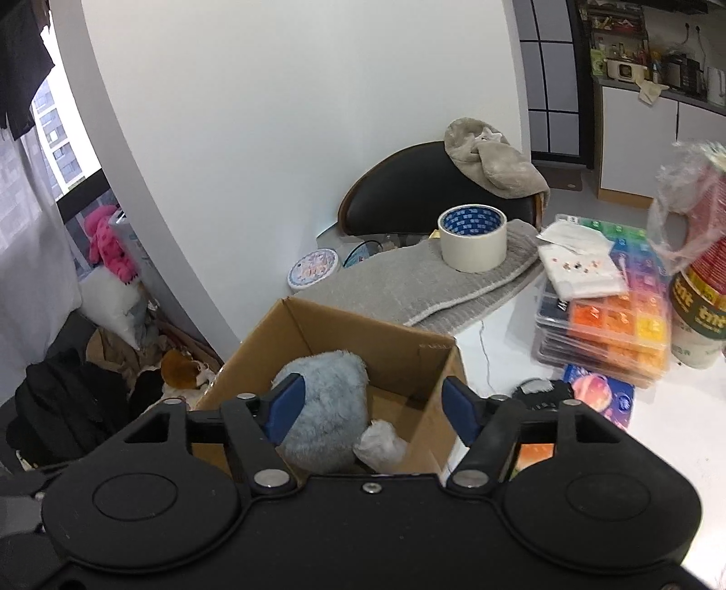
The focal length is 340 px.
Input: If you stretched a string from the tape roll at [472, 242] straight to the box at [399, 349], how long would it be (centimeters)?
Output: about 18.5 cm
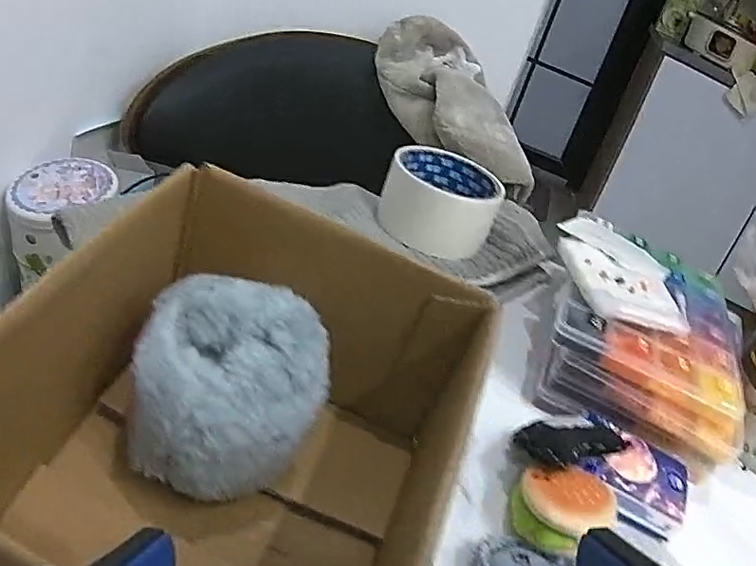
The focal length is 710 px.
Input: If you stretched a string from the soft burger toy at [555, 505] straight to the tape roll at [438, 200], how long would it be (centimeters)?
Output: about 24.3 cm
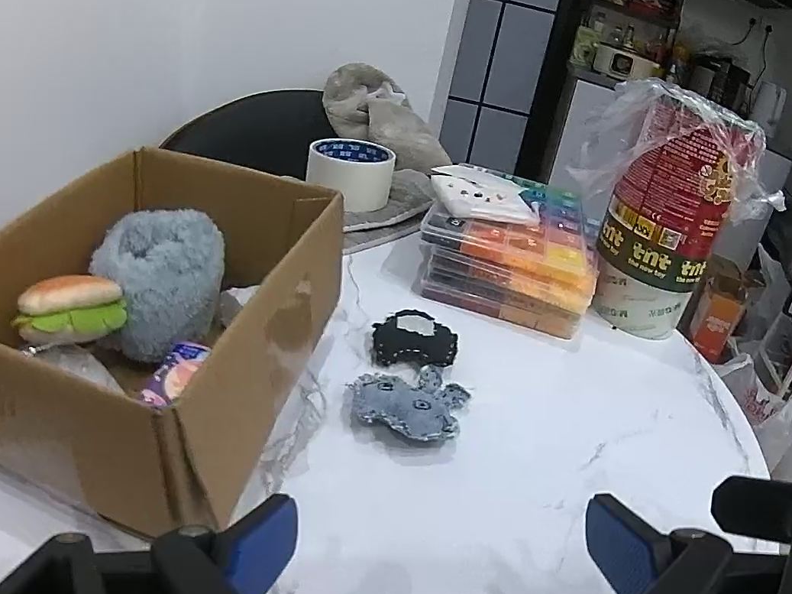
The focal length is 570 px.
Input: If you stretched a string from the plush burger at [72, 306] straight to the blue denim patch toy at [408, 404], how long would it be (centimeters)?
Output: about 18.3 cm
